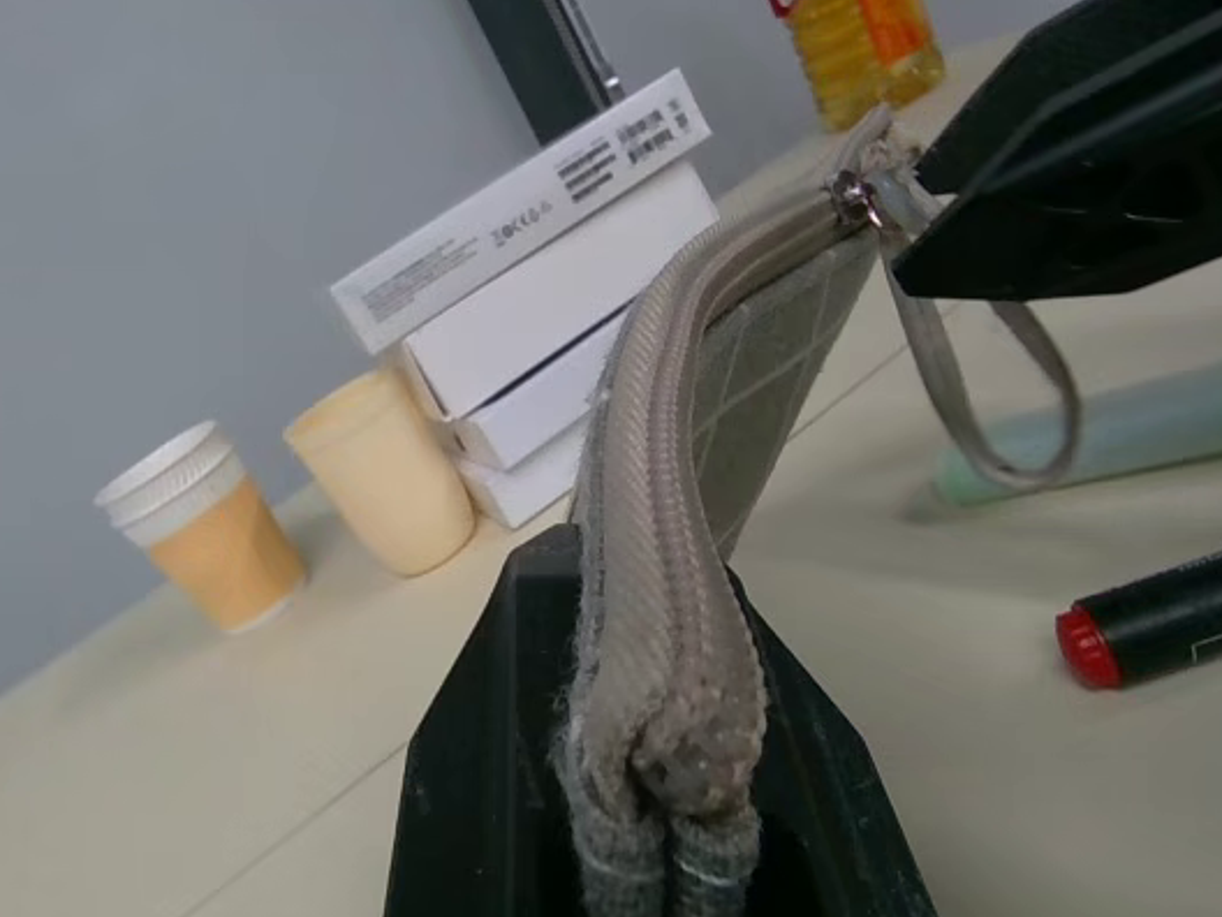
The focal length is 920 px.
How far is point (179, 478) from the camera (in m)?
0.437
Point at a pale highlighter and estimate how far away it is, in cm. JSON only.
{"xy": [1107, 431], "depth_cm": 23.7}
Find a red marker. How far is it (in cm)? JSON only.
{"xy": [1165, 612], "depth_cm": 17.9}
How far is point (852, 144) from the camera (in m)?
0.140
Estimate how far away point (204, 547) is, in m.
0.449
